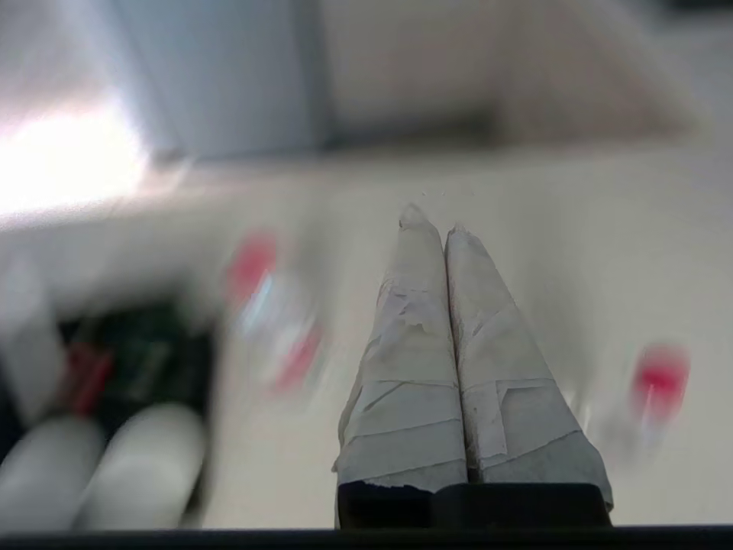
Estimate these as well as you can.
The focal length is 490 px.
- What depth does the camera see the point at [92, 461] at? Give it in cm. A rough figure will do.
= 47
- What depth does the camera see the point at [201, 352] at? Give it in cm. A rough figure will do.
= 55
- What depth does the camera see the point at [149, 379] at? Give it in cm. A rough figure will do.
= 51
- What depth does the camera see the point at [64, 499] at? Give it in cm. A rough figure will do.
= 45
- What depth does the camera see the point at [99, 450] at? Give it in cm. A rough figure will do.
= 48
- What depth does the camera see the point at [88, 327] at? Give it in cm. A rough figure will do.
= 55
